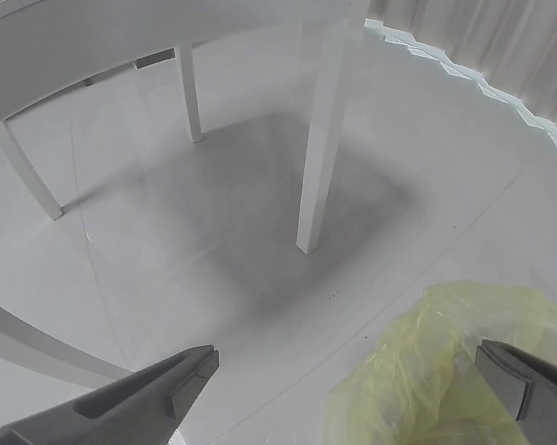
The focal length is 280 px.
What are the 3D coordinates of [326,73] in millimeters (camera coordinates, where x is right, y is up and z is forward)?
(38, 132, 226)

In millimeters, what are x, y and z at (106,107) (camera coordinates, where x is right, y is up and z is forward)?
(-500, 313, 716)

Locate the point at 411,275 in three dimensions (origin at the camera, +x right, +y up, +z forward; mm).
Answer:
(219, -93, 431)

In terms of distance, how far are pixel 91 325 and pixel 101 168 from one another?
0.34 meters

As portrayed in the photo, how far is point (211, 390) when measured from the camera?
33.7 centimetres

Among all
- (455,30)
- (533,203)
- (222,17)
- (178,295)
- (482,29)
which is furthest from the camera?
(455,30)

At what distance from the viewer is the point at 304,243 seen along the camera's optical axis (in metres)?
0.44

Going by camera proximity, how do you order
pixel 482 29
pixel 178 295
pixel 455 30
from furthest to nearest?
pixel 455 30 → pixel 482 29 → pixel 178 295

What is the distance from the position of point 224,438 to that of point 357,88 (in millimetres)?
931

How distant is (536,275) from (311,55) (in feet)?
3.34

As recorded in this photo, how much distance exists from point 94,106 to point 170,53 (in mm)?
362

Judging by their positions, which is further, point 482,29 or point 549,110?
point 482,29

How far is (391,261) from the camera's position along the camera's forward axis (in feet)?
1.47

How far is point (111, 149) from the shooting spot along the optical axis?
608 millimetres

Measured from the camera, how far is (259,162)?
586 millimetres

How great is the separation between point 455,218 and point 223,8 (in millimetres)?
560

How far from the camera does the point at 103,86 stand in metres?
0.79

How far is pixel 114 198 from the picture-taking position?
0.52m

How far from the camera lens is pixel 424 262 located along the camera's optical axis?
44.5cm

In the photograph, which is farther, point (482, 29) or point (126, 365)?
point (482, 29)

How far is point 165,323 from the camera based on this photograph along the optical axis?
38.8 centimetres

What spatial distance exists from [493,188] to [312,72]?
674 mm
